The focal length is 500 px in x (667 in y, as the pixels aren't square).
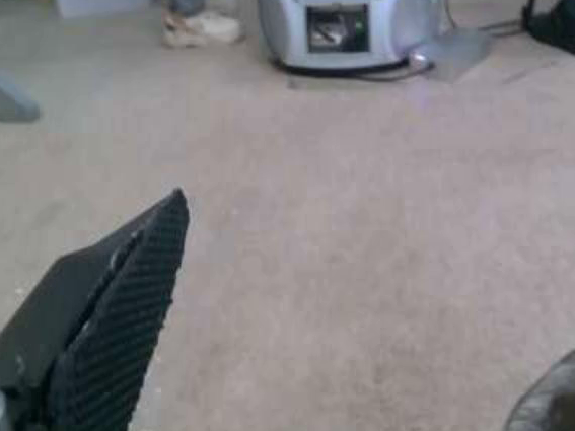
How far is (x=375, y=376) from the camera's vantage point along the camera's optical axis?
22.36 inches

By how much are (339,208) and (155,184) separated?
13.74 inches

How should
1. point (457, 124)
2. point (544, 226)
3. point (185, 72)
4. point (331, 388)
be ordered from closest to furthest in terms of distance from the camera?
point (331, 388), point (544, 226), point (457, 124), point (185, 72)

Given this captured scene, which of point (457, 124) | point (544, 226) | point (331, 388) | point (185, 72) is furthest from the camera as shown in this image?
point (185, 72)

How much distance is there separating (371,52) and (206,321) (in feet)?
2.42

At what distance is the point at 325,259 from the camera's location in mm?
730

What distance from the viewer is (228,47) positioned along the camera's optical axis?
4.872 ft

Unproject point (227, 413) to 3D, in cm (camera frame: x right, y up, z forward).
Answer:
(-6.2, -16.1, 56.0)

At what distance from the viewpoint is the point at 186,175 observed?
953 millimetres

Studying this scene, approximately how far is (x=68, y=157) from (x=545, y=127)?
0.97 meters

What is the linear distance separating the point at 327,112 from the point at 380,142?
0.17m

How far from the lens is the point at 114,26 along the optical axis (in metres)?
1.74

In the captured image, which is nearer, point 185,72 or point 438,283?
point 438,283

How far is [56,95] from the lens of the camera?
1.32 meters

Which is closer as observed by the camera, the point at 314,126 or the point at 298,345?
the point at 298,345

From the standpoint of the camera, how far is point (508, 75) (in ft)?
3.76

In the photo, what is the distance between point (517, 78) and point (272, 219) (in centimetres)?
70.8

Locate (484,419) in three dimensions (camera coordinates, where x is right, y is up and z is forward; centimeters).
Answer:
(20.8, -16.1, 50.6)

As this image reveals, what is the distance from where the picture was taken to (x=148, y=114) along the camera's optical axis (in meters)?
1.18

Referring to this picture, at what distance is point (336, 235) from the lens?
0.77 meters

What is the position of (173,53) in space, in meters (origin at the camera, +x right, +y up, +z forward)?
(-0.329, 0.361, 1.496)

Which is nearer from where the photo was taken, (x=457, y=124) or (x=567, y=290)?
(x=567, y=290)

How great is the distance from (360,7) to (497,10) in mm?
666
